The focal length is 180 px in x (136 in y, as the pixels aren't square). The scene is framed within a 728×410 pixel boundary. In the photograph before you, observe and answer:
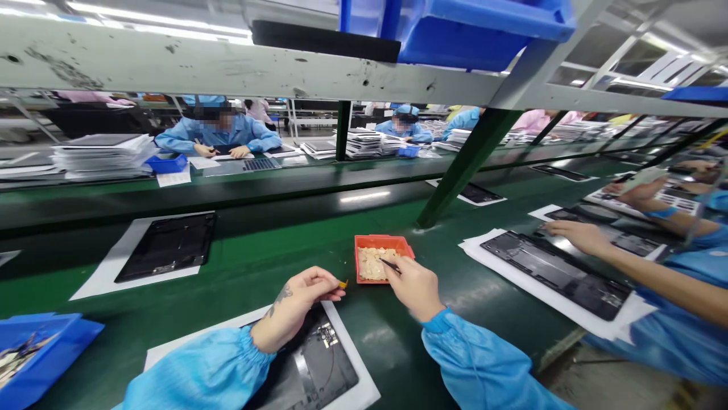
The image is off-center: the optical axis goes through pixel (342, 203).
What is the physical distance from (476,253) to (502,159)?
2.076 metres

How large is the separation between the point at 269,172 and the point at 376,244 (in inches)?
29.05

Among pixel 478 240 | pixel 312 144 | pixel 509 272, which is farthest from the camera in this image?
pixel 312 144

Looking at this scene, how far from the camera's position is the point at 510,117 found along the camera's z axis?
0.306 metres

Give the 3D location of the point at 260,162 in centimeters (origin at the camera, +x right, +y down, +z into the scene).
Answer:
(-45.8, -30.8, 101.2)

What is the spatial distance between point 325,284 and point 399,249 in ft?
0.882

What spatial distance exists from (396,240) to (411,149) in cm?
102.8

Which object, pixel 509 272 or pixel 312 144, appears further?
pixel 312 144

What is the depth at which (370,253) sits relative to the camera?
45.4cm

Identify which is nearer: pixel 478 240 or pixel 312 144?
pixel 478 240

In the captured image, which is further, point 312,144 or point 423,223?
point 312,144

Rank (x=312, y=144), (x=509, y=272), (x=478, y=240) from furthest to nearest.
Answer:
(x=312, y=144) → (x=478, y=240) → (x=509, y=272)

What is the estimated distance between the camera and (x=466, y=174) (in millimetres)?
397

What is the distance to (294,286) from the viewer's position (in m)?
0.257

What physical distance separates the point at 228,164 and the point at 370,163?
0.845 meters

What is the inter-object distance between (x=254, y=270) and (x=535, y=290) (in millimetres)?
614

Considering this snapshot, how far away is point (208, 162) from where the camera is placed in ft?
3.196

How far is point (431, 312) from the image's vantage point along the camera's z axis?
0.262 m

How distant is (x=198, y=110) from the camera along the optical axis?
921 millimetres

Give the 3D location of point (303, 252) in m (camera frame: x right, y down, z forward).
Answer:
(-0.096, 0.163, 0.459)

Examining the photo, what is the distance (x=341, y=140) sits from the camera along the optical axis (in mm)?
941

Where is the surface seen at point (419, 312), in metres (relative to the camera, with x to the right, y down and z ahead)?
(0.115, 0.213, 0.267)

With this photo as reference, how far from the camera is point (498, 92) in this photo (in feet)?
0.988
